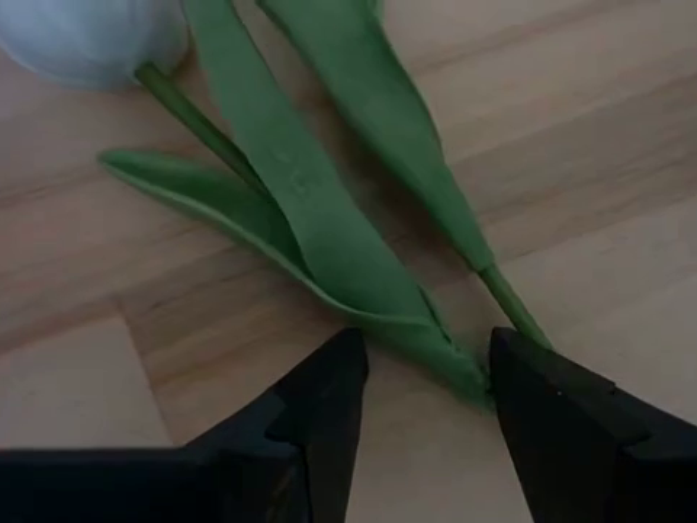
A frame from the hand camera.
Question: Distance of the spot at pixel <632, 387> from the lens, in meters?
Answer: About 0.101 meters

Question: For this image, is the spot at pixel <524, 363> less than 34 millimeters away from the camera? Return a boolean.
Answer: False

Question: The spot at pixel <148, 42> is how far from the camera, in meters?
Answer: About 0.093 meters

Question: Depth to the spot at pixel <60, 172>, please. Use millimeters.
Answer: About 106 millimeters

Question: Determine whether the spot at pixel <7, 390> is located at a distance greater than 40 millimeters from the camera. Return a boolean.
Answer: True

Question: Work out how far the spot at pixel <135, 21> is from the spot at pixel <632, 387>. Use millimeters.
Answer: About 127 millimeters

